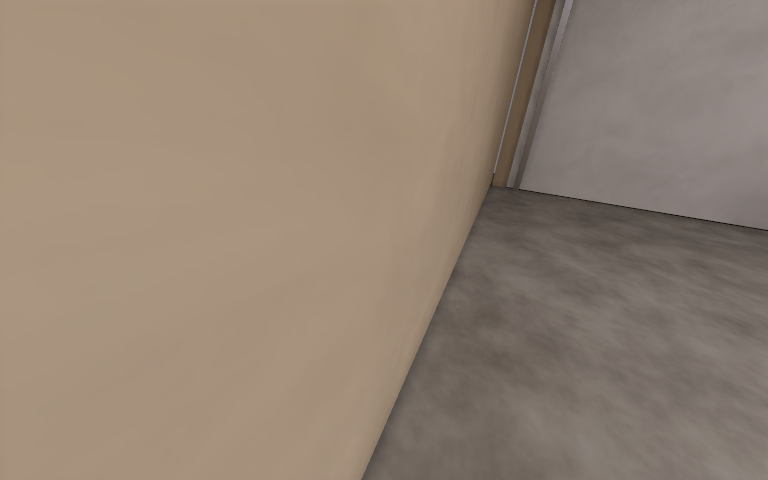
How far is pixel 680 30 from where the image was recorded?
7.193 ft

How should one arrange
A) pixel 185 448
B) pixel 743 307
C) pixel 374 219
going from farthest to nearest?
1. pixel 743 307
2. pixel 374 219
3. pixel 185 448

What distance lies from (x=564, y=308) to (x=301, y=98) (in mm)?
1346

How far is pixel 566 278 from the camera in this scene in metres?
1.412

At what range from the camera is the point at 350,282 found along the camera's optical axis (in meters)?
0.296

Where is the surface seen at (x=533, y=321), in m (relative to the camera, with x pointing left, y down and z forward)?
(-0.576, 0.314, 1.090)

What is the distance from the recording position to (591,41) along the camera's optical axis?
2414 millimetres

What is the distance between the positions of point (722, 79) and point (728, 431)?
2.851m

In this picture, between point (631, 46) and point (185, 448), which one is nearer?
point (185, 448)

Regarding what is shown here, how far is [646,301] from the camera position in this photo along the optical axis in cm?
128.1

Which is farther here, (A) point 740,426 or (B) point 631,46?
(B) point 631,46

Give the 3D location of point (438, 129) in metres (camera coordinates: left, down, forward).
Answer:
(-0.093, -0.188, 0.480)

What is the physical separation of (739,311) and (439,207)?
163.3 centimetres

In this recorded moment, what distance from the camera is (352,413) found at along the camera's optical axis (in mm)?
415

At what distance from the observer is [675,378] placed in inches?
35.14

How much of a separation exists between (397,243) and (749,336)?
162.2cm

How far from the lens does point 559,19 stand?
8.020 feet

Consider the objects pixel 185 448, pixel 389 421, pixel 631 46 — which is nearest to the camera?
pixel 185 448

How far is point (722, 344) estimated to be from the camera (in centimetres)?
105.7

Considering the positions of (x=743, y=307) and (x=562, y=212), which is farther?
(x=562, y=212)

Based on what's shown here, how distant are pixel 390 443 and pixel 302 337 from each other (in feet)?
1.895

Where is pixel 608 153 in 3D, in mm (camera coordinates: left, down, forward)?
(-2094, -807, 2639)

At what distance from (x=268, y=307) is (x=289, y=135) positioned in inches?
4.29
